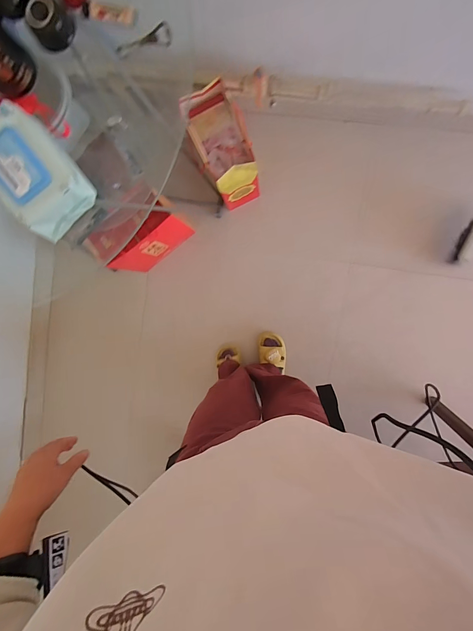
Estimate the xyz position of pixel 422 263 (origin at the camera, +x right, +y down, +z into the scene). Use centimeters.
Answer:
(67.1, -18.7, 109.1)

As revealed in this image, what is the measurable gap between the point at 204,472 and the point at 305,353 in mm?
1077

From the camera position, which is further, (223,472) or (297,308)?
(297,308)

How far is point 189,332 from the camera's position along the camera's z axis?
1261 mm

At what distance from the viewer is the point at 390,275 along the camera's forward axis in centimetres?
114.3

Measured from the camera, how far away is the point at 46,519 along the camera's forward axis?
3.013 feet

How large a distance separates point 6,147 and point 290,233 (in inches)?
39.80

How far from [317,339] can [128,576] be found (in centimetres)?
114.5

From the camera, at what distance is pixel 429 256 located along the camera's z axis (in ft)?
3.54

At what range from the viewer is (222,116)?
2.924 feet

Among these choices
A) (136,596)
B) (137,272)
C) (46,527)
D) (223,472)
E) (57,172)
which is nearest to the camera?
(136,596)

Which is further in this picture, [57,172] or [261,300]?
[261,300]

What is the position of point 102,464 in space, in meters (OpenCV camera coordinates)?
(-0.554, 0.617, 1.254)

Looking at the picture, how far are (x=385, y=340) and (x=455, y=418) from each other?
0.33m

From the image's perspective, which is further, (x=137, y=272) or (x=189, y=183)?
(x=137, y=272)

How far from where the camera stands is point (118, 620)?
0.556 ft

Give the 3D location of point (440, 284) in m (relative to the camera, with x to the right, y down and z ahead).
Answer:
(0.714, -0.109, 1.059)

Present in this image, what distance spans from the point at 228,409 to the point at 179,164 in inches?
32.67

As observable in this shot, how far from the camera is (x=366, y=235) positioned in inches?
45.48

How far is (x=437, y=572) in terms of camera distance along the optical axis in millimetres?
148

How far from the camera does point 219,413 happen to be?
0.62 metres

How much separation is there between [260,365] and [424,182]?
2.792ft

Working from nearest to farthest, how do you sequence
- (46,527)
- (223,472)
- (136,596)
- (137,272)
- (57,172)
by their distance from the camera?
(136,596) → (223,472) → (57,172) → (46,527) → (137,272)
